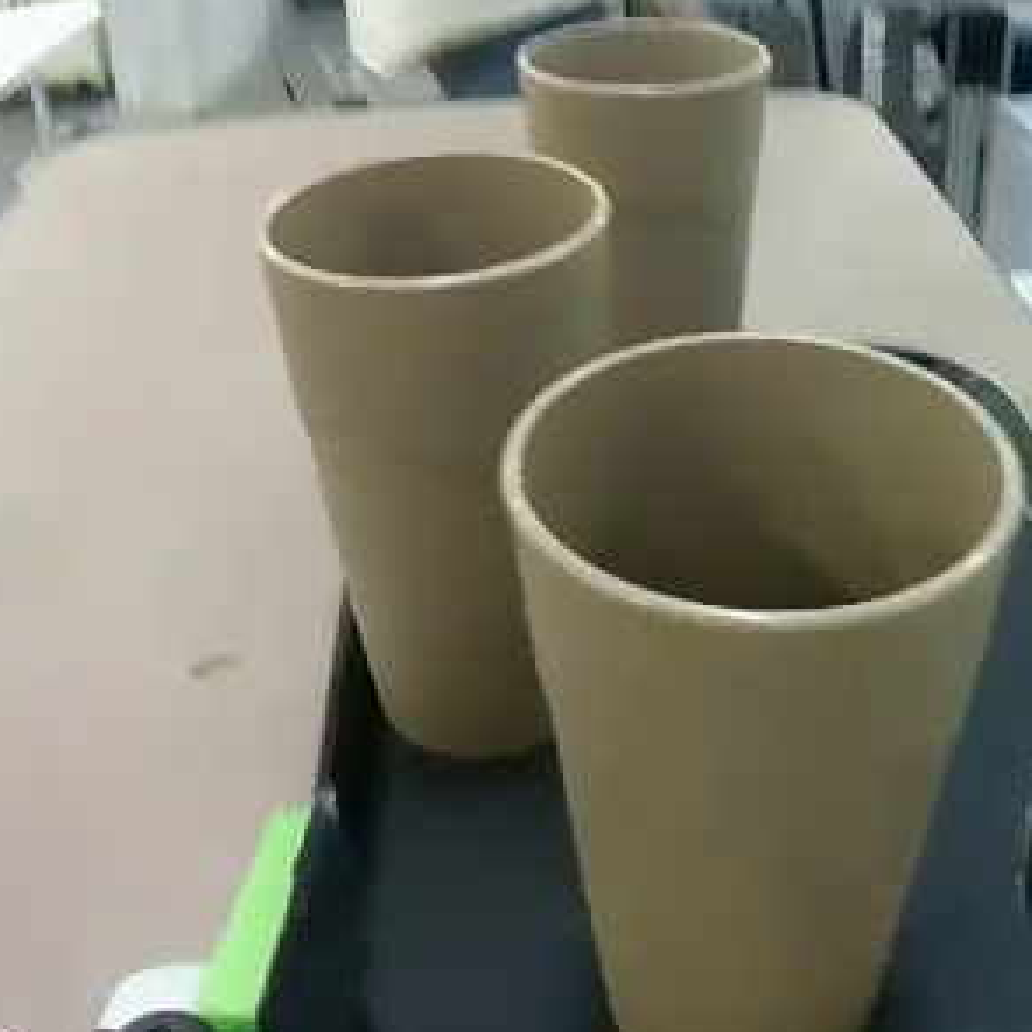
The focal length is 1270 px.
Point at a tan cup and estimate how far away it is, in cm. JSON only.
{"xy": [760, 522], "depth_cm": 26.6}
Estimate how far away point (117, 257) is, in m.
0.665
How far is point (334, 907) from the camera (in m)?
0.124
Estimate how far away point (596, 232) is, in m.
0.296
